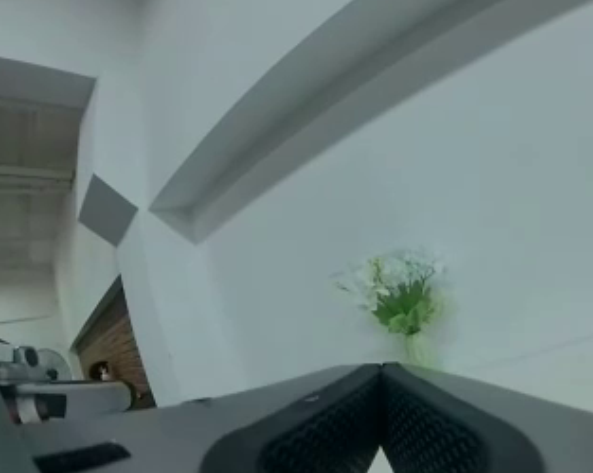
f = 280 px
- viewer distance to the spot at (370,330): 62.4 cm
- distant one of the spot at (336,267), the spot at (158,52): the spot at (158,52)
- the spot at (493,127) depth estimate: 41.4 cm
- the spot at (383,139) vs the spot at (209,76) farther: the spot at (209,76)
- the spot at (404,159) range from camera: 54.6 cm
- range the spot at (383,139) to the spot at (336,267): 32.0 cm
